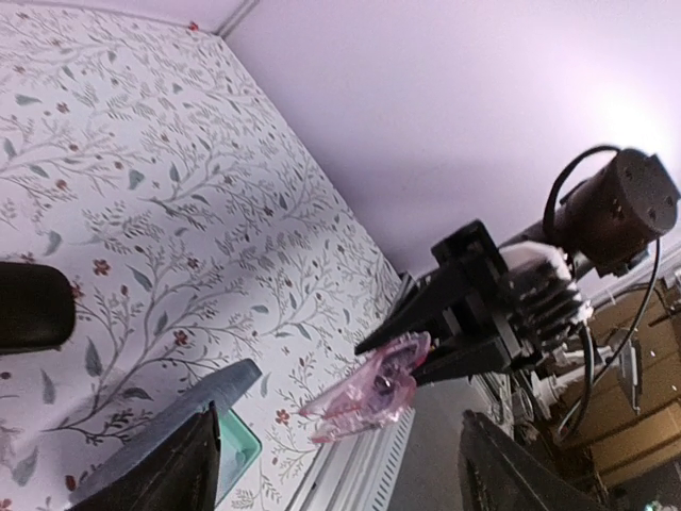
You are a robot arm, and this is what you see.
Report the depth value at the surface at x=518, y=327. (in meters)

~0.194 m

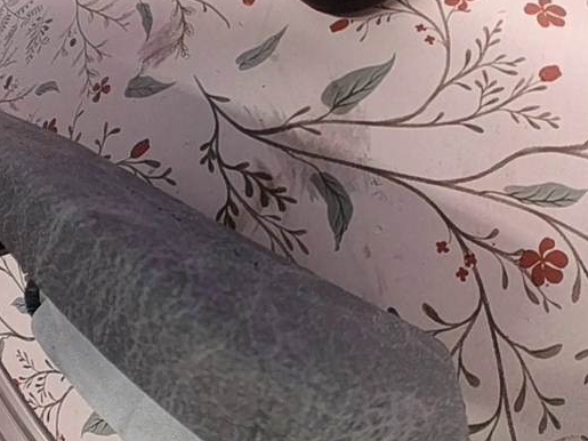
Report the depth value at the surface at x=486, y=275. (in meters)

~0.109 m

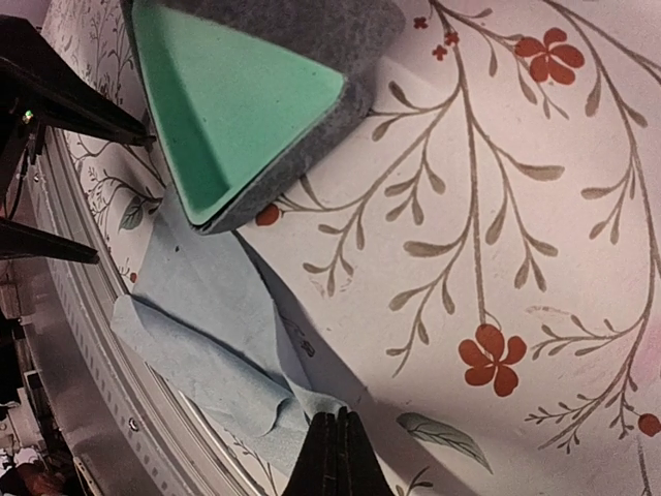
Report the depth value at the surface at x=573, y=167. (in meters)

~0.063 m

